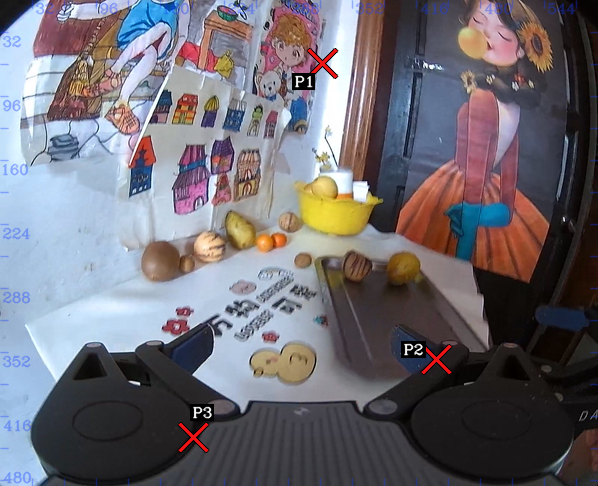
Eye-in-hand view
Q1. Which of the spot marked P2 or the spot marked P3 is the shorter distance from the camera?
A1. the spot marked P3

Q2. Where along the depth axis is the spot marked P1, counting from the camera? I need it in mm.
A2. 615 mm

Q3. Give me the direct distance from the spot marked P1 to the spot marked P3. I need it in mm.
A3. 810 mm

